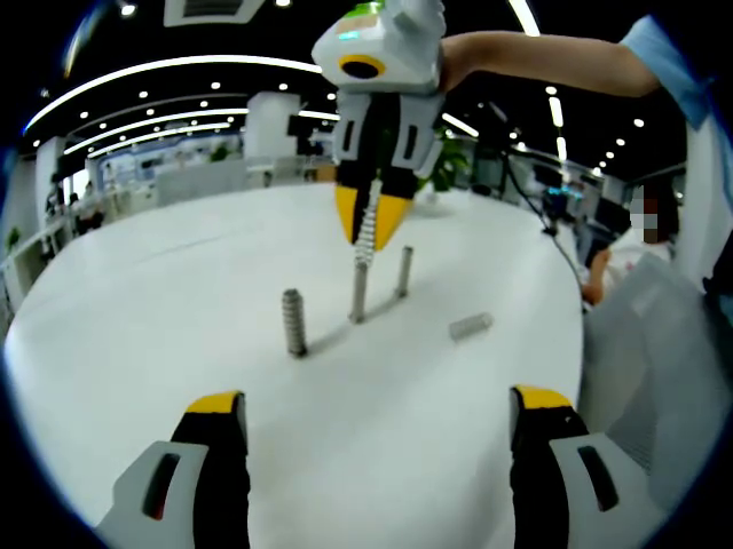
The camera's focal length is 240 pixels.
**which one closer to camera, the loose spring near (470, 326) or the point at (436, 121)?**
The point at (436, 121)

**Given 9 meters, is the point at (249, 149) nearer the camera than that? Return a boolean.**
True

**camera to the point at (242, 412) distance pls
Give it in meters.**
0.086 meters

**What depth would a depth sensor at the camera report for the point at (418, 336) (meters)?**
0.221 meters

**From this vantage point, how far off is the point at (438, 116) (meters)?**
0.136 meters

**What's the depth of the point at (310, 220) in this frame (meters)?**
0.532 meters

**What is the distance between the camera and the point at (450, 443) (meters)?**
0.126 meters

**how far between the loose spring near (470, 326) and the point at (450, 443)
Give it in meters.**
0.124 meters

